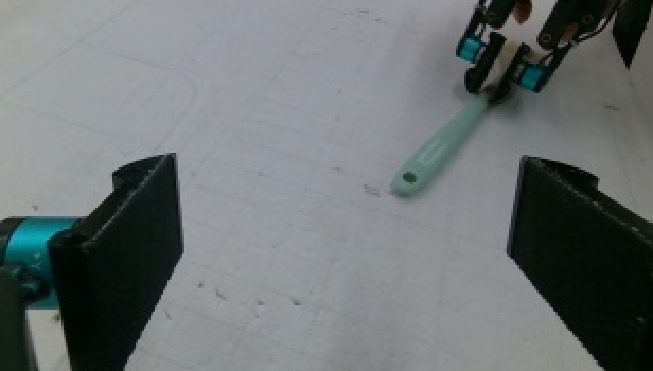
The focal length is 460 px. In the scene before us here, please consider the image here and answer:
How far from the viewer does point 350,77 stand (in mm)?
305

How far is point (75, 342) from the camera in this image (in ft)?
0.228

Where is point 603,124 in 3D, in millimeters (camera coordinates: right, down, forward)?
(179, -40, 306)

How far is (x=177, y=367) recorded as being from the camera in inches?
6.41

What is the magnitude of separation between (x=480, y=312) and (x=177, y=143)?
0.167 metres

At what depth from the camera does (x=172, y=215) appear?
0.098 metres

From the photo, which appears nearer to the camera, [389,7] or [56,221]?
[56,221]

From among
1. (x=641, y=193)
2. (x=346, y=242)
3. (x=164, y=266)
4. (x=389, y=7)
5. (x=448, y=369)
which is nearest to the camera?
(x=164, y=266)

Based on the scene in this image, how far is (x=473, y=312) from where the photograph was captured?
0.196 m

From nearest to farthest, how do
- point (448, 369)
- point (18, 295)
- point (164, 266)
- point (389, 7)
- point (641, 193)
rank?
point (18, 295)
point (164, 266)
point (448, 369)
point (641, 193)
point (389, 7)

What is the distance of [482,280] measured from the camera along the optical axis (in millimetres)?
208

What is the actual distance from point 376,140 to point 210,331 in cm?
14.1

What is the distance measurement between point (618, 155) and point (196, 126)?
0.820 feet

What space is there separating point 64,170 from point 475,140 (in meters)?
0.225

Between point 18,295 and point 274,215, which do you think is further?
point 274,215

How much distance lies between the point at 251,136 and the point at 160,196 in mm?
163

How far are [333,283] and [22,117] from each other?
0.188 meters

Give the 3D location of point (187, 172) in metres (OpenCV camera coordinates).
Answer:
(-0.070, -0.007, 0.227)

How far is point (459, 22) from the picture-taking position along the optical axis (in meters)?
0.383

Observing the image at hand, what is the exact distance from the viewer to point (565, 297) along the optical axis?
0.088 metres

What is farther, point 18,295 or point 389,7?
point 389,7

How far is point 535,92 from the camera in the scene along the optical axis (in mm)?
293

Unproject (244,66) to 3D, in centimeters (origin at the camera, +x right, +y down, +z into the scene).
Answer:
(-5.4, -7.8, 29.7)
